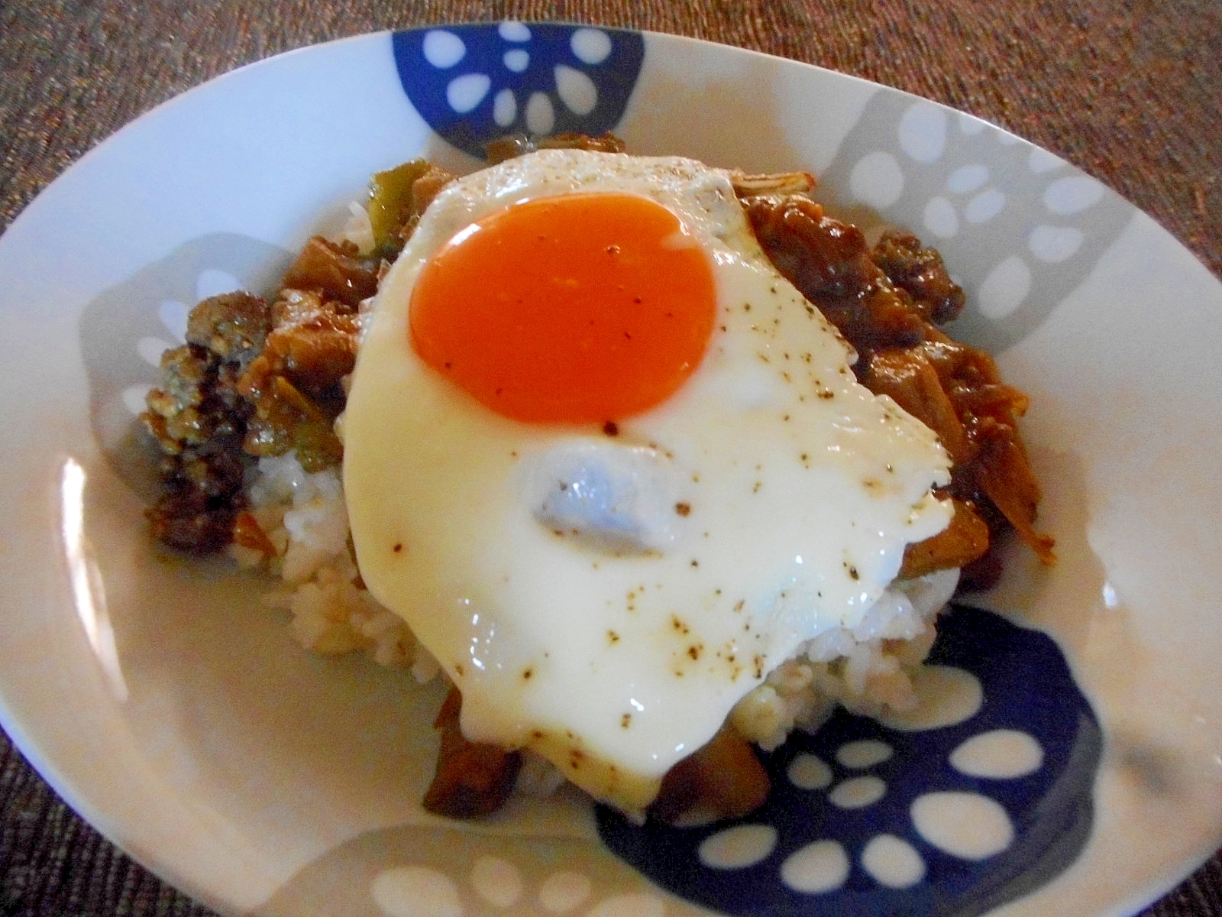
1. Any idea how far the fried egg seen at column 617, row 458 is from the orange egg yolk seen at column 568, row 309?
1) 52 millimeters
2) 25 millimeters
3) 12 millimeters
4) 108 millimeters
2)
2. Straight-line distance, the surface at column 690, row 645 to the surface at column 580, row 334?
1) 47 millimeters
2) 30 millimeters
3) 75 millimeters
1)
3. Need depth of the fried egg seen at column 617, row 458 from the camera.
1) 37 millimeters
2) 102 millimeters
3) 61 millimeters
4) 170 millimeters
4)
